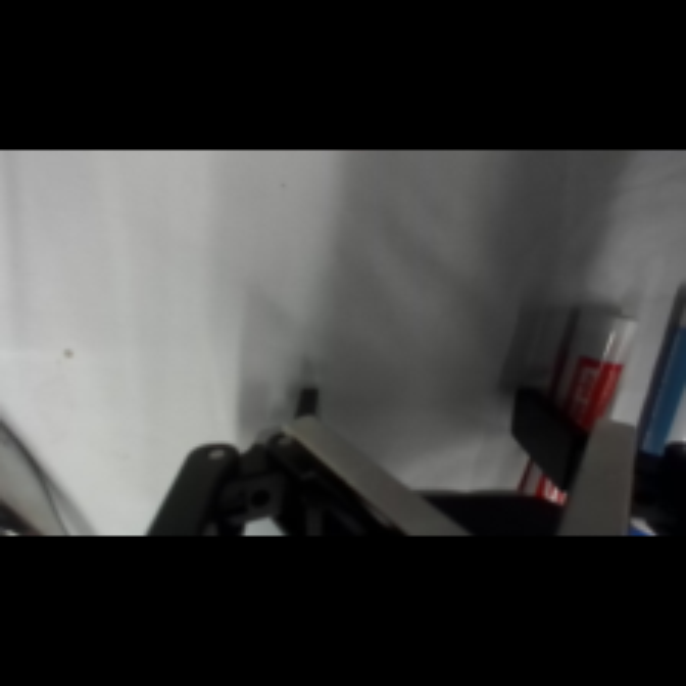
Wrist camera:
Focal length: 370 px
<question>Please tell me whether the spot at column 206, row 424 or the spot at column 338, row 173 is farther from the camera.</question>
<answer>the spot at column 206, row 424</answer>
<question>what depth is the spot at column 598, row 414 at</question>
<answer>5.6 inches</answer>
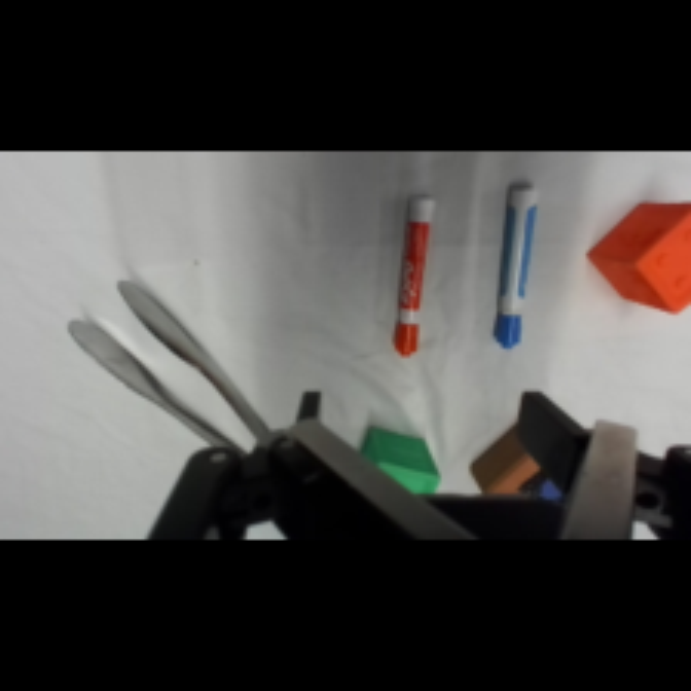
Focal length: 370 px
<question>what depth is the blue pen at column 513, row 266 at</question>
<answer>11.4 inches</answer>
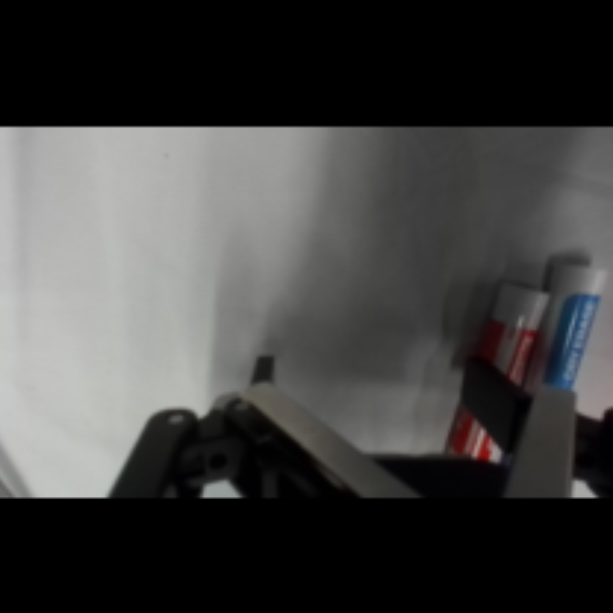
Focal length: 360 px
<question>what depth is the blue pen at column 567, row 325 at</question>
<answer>6.4 inches</answer>
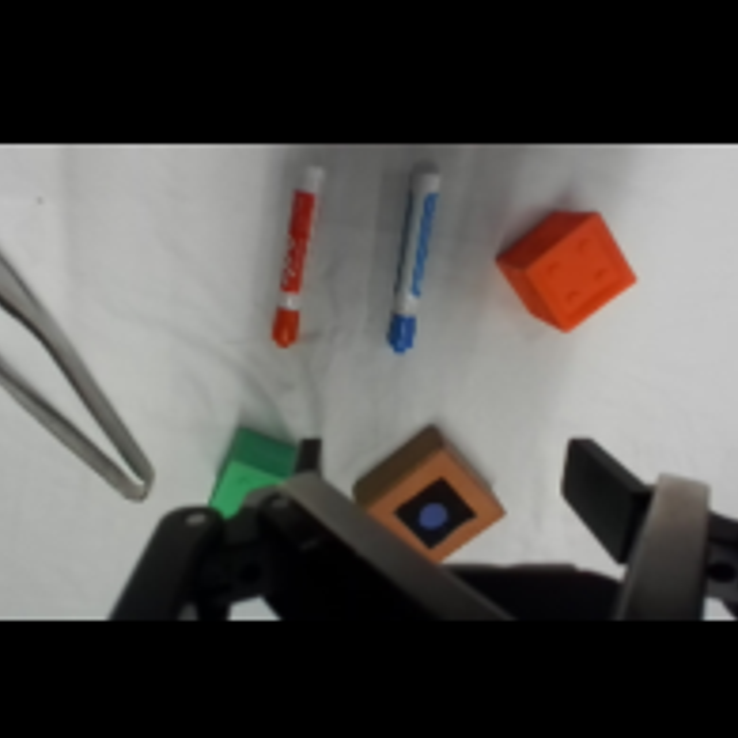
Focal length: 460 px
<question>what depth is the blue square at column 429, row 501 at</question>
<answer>14.4 inches</answer>
